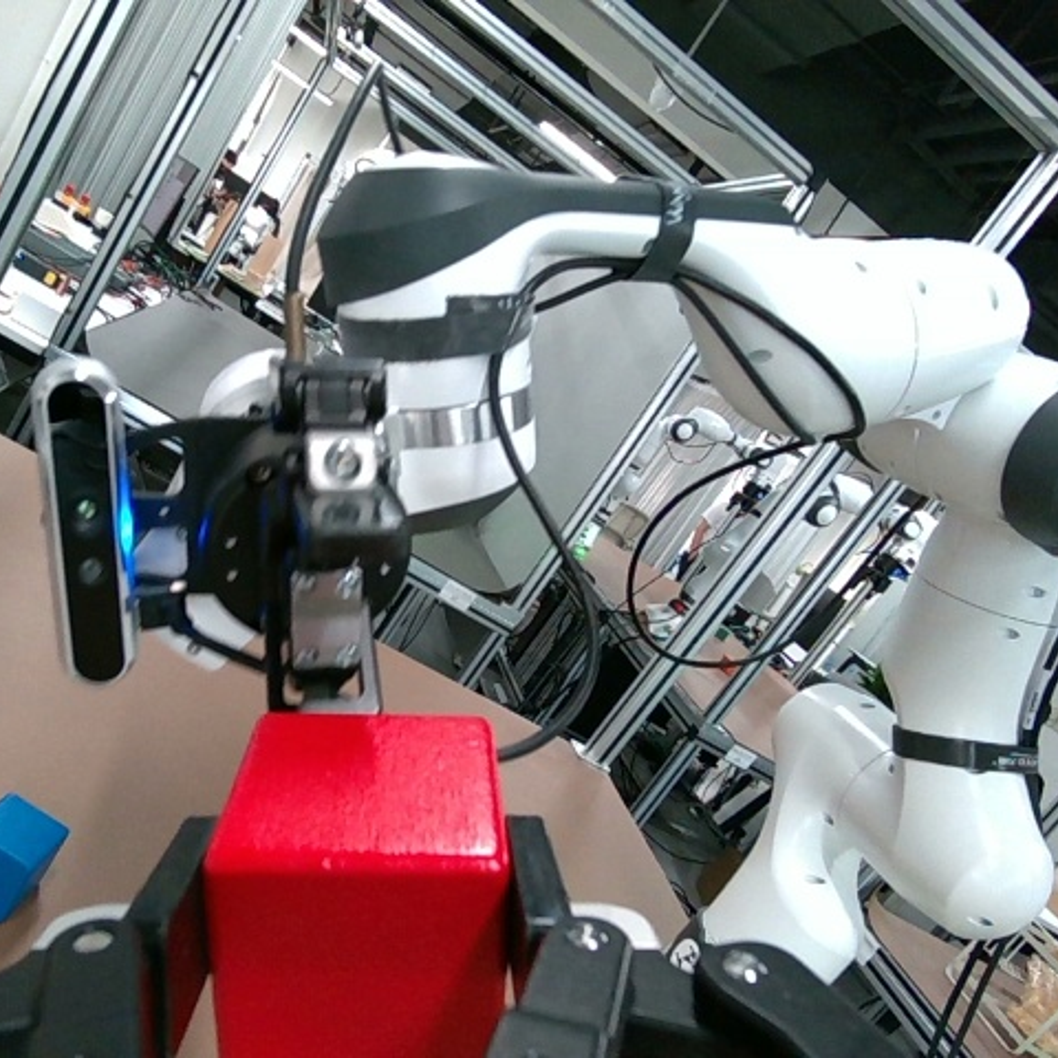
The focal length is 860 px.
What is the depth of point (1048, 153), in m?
1.170
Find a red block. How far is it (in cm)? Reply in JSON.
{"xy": [355, 860], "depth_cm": 13.2}
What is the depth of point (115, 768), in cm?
72.9
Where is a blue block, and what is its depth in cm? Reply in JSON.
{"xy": [3, 854], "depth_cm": 53.2}
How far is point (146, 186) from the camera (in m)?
1.626
